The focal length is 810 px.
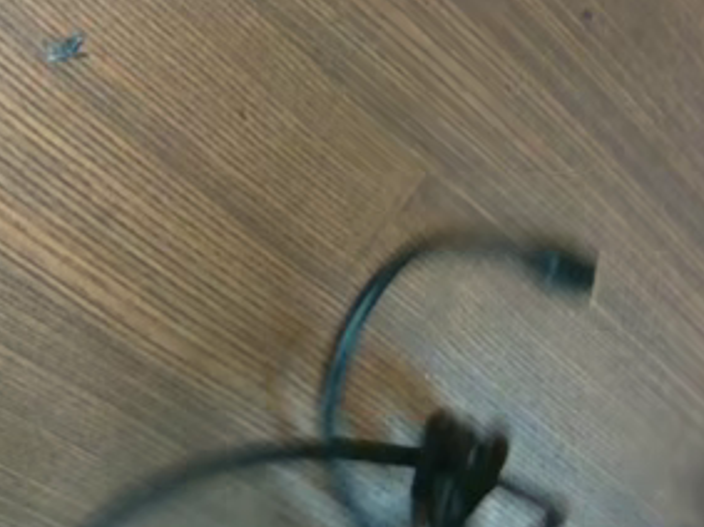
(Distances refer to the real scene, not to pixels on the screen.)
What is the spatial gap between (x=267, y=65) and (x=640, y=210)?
0.513ft

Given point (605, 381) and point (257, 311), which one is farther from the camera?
point (605, 381)

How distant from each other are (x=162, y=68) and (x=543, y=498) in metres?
0.22

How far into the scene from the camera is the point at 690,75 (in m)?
0.32

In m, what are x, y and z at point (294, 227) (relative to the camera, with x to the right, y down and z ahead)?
(-0.019, -0.011, 0.254)

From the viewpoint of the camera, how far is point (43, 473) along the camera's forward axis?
227 millimetres

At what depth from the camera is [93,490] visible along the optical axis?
23.6 centimetres

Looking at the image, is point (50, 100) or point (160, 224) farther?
point (160, 224)

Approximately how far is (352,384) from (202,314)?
2.37 inches

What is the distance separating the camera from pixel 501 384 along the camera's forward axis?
30.6cm

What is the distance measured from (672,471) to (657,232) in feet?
0.34

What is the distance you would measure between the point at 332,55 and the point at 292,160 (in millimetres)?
33

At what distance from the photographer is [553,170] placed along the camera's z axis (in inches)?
11.76

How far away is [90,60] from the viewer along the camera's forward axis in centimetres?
21.4

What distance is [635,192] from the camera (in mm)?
319

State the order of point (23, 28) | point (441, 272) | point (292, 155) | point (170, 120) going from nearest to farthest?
point (23, 28), point (170, 120), point (292, 155), point (441, 272)

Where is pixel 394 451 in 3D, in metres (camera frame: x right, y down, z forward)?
(0.014, 0.066, 0.289)

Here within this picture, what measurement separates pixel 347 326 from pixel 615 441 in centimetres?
13.4

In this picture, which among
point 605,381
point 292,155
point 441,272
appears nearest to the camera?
point 292,155

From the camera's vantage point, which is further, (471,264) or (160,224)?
(471,264)

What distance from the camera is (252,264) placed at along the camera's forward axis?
24.9cm

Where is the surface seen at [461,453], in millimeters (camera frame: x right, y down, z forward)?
(38, 69, 303)

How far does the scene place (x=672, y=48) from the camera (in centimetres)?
31.4
